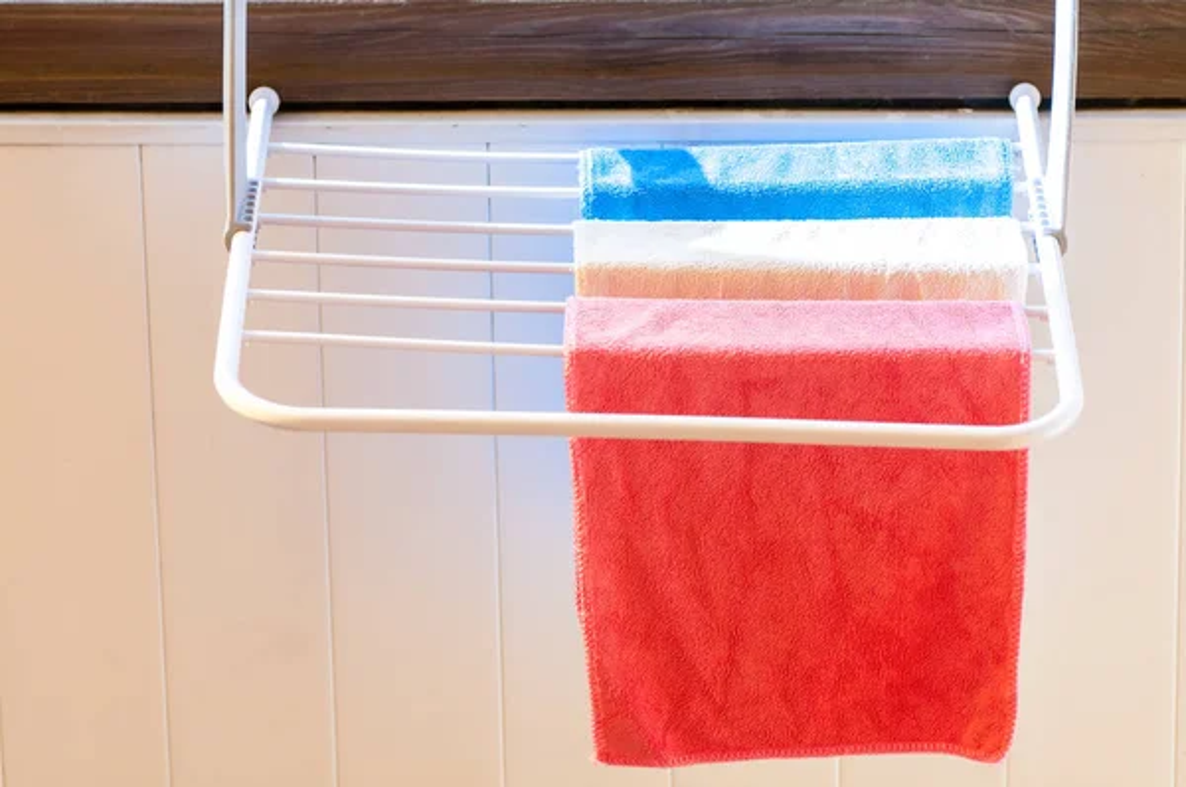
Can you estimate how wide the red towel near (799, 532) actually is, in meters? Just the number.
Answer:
0.30
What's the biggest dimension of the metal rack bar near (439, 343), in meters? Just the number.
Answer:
0.52
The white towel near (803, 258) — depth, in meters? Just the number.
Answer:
1.34
